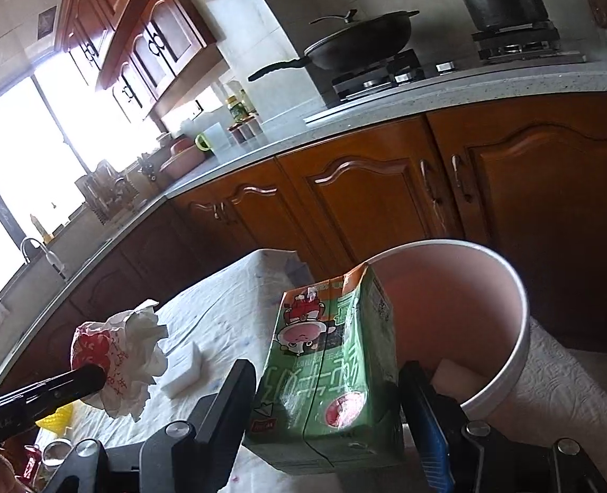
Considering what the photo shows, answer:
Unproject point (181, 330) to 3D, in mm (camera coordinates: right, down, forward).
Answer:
(-193, 128, 474)

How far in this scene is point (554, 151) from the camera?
423 millimetres

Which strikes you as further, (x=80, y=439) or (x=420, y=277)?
(x=80, y=439)

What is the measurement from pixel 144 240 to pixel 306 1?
1280 millimetres

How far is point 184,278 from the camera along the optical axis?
160.0cm

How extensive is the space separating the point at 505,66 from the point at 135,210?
6.213ft

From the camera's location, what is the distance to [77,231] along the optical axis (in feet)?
5.220

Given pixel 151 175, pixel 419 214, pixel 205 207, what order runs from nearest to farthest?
pixel 419 214
pixel 205 207
pixel 151 175

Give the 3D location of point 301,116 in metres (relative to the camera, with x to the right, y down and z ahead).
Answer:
(-0.010, -0.460, 1.089)

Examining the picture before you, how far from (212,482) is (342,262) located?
0.990 meters

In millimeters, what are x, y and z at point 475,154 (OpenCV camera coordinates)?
(320, -183, 539)

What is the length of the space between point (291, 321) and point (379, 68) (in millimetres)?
842

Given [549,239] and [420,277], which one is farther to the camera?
[549,239]

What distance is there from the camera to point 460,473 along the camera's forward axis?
56 mm

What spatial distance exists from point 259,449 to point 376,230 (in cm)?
79.5

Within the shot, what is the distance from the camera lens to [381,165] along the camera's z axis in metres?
0.696

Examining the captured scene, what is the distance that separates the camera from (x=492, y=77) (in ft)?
1.391

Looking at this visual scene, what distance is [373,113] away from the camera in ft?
1.977

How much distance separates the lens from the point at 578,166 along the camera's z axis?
0.404 metres

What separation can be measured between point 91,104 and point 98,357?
2.400m

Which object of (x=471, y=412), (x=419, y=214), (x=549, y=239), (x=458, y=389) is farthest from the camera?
(x=419, y=214)

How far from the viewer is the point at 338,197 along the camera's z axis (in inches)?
33.40

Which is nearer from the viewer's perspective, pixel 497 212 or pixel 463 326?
pixel 463 326
